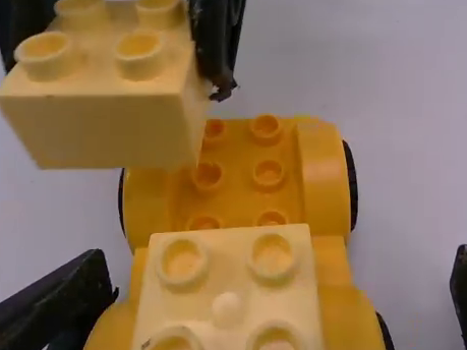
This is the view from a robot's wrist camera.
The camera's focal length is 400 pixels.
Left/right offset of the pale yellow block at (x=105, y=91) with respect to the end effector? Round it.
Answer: That's 1 in to the left.
